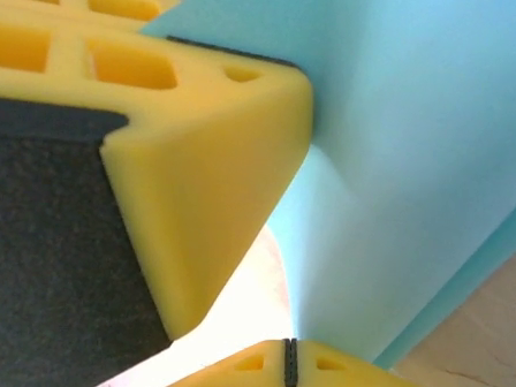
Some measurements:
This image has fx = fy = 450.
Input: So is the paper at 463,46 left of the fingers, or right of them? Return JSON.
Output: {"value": "right"}
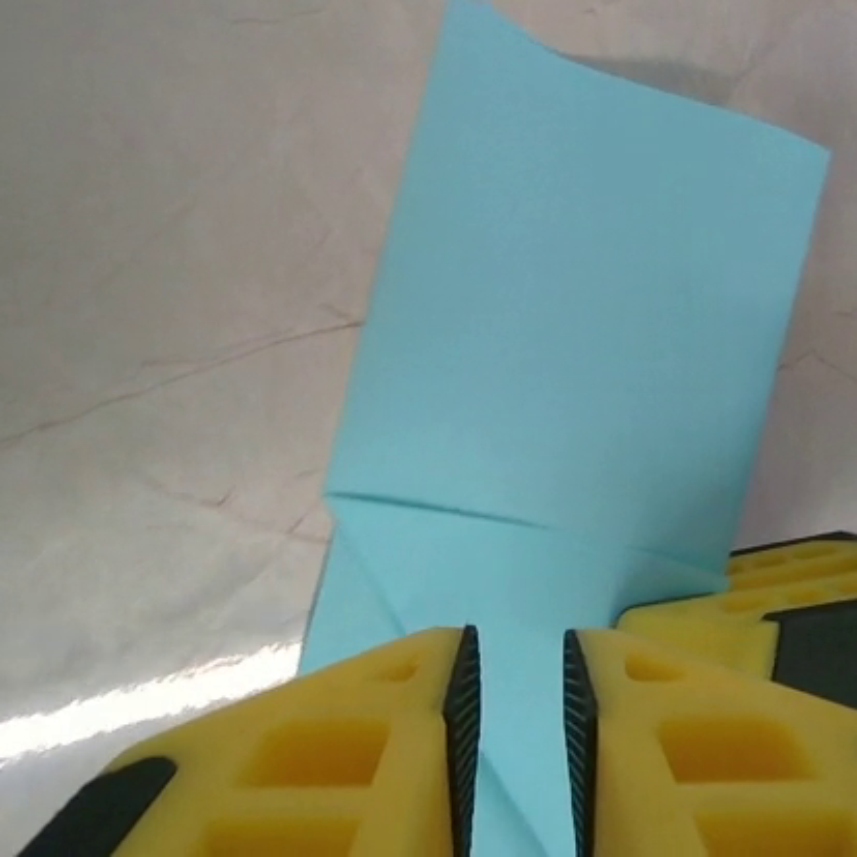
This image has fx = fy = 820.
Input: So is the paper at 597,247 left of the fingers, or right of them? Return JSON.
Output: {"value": "right"}
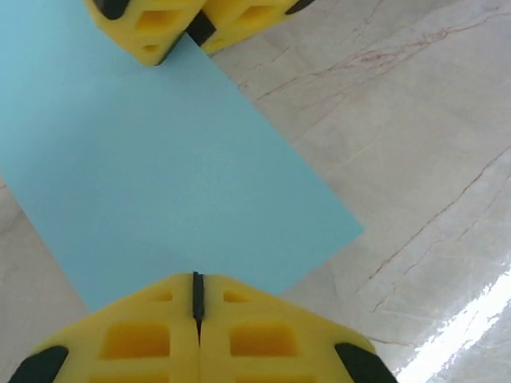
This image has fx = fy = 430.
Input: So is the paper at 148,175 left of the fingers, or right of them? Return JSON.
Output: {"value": "left"}
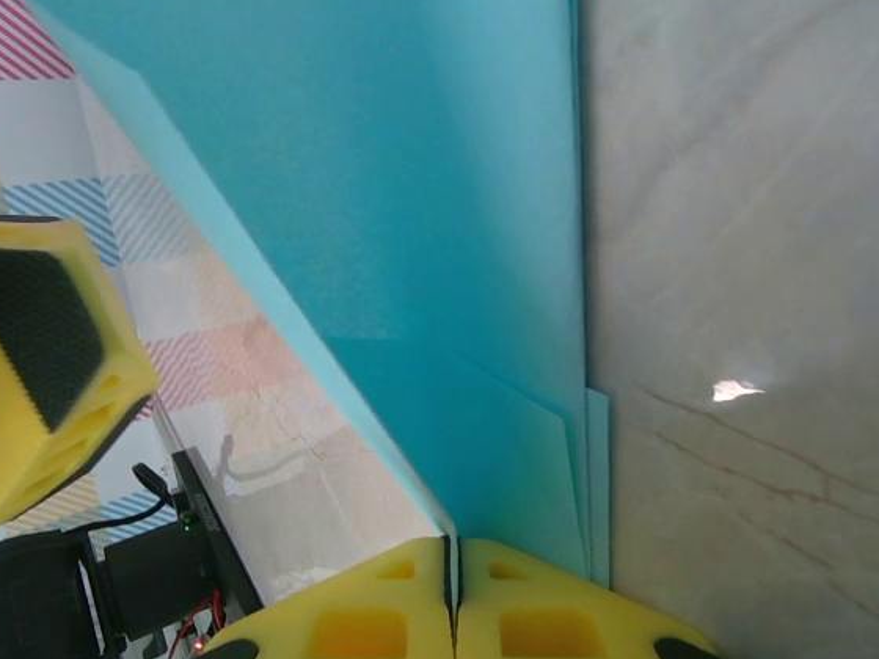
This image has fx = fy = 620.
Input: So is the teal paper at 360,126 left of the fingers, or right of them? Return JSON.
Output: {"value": "left"}
